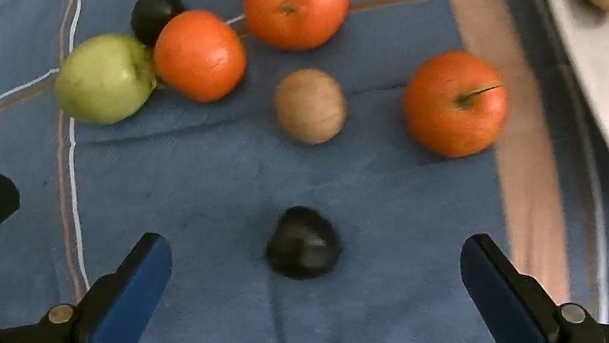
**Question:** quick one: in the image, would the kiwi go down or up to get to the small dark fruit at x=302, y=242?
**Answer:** down

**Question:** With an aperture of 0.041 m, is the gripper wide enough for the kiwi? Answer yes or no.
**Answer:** yes

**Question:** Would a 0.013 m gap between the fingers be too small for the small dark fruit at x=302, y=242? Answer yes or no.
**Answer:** yes

